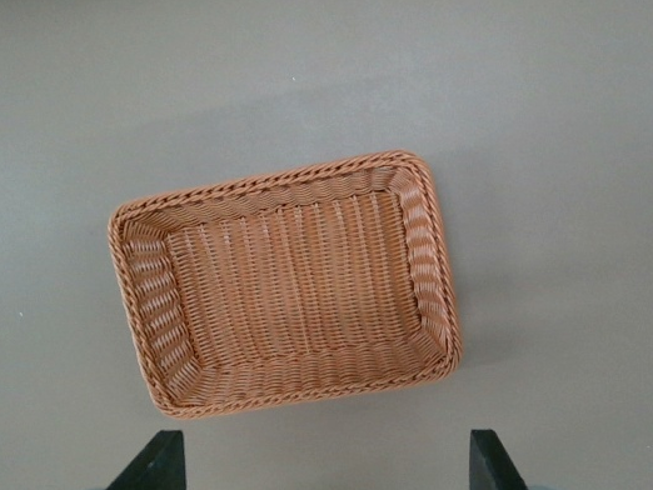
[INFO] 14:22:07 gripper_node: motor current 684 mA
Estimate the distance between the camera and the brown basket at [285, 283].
57.1 cm.
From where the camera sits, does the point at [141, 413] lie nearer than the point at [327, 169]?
No.
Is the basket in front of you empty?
Yes, it's empty.
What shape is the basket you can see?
It is a rectangle with rounded corners.
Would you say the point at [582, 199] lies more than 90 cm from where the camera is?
No.
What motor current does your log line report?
The log reports a motor current of 684 mA.
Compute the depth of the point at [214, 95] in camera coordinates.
56.0 cm.
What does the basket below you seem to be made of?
Woven wicker or a wicker-like material.
